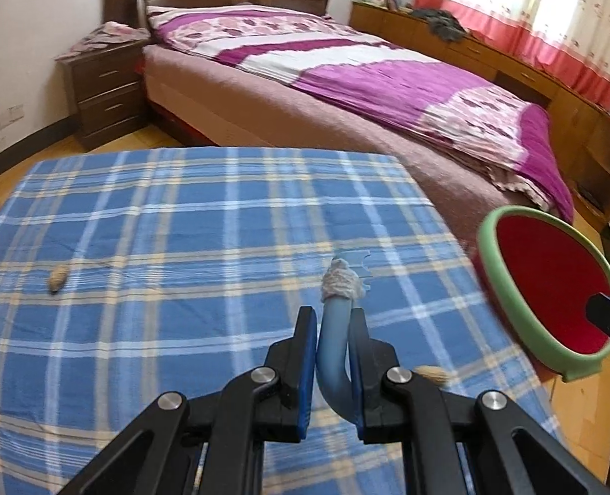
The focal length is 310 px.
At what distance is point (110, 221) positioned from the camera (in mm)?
269

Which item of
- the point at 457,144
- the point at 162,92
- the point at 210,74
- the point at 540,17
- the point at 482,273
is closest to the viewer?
the point at 482,273

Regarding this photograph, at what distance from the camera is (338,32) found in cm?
184.3

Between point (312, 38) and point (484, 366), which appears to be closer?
point (484, 366)

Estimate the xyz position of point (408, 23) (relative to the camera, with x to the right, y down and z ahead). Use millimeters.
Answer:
(982, -2264, 2356)

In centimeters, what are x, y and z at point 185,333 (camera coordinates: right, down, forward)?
(-8.9, 6.3, 20.9)

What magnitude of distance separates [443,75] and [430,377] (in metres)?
1.613

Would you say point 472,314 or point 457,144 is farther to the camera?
point 457,144

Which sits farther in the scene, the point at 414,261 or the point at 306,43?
the point at 306,43

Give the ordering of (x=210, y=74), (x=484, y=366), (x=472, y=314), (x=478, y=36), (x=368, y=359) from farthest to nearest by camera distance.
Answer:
(x=478, y=36) → (x=210, y=74) → (x=472, y=314) → (x=484, y=366) → (x=368, y=359)

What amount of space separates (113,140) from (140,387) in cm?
165.3

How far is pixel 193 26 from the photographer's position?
1.250 m

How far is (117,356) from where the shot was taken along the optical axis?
18.3 centimetres

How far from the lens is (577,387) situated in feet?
2.366

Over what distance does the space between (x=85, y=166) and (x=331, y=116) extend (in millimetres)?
653

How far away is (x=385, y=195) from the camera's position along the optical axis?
368 millimetres

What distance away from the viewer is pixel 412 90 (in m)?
0.928

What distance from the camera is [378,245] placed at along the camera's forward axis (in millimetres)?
303

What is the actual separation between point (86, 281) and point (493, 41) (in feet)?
11.597

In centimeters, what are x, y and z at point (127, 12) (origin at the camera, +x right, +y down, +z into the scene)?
(-108.5, -133.1, 115.8)

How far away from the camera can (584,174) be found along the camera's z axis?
5.569ft

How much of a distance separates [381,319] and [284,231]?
12.4cm

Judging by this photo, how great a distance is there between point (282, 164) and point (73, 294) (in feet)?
0.931
